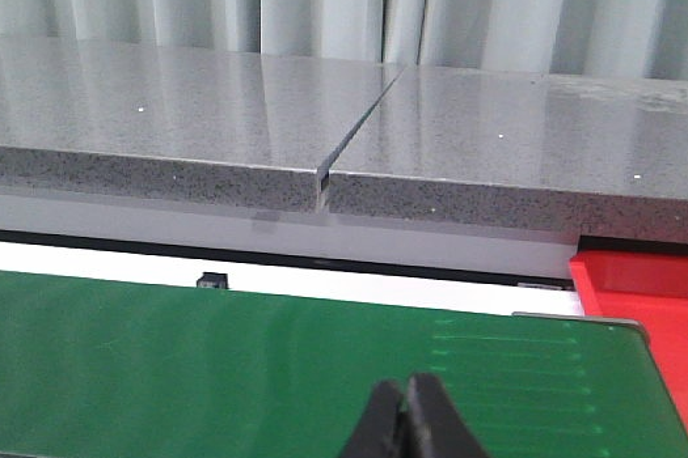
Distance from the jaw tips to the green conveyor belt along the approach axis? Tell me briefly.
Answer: Something like 174mm.
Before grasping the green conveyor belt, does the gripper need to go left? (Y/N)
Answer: Y
